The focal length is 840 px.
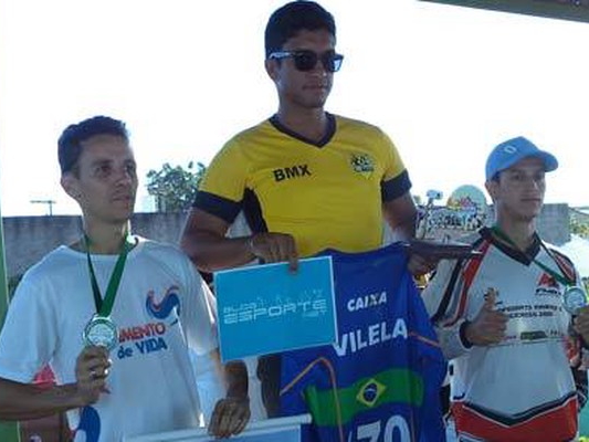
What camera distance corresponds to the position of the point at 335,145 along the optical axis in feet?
8.62

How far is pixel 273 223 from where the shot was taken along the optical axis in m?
2.55

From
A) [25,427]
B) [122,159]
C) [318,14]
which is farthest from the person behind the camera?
[25,427]

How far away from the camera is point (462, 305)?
2.83 m

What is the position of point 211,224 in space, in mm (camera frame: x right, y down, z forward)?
(-250, 12, 2531)

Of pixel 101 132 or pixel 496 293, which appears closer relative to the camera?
pixel 101 132

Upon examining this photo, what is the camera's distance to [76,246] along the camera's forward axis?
7.15 feet

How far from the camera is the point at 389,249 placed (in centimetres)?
248

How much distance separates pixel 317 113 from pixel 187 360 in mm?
904

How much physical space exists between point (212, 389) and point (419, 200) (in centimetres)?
97

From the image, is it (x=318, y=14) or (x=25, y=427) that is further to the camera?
(x=25, y=427)

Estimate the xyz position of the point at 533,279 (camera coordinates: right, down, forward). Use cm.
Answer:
(81, 20, 286)

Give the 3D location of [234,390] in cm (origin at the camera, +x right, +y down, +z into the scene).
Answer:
(-16, 45, 223)

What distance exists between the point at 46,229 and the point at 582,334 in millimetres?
13194

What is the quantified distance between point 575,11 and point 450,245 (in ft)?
8.54

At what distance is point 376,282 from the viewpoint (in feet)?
8.10

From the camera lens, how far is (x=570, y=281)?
2.85m

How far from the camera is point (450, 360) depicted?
2921mm

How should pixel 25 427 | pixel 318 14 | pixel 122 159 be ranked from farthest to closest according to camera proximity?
pixel 25 427, pixel 318 14, pixel 122 159

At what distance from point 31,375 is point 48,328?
116 mm

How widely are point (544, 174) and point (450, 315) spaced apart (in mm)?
627

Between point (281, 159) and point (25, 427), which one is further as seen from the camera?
point (25, 427)

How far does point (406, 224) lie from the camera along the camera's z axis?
110 inches
